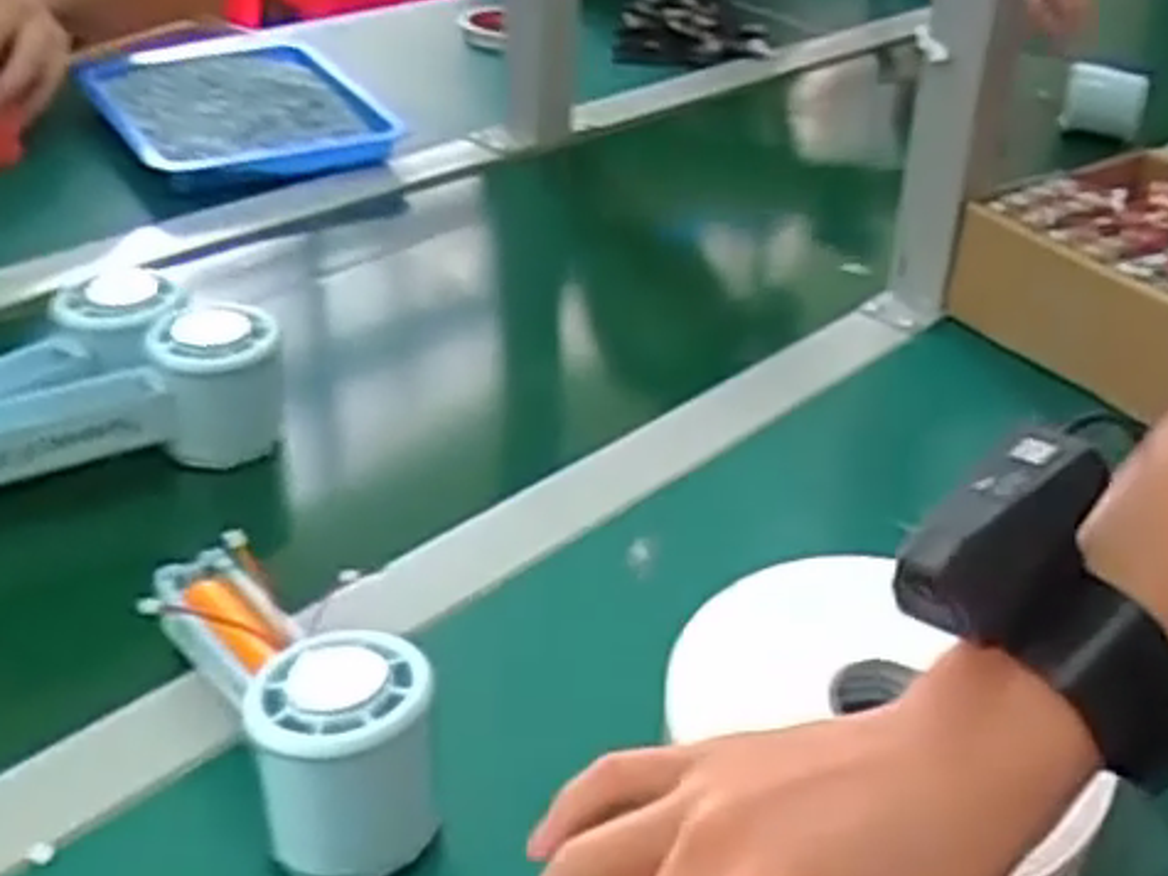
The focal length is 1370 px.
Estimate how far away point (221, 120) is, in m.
0.963
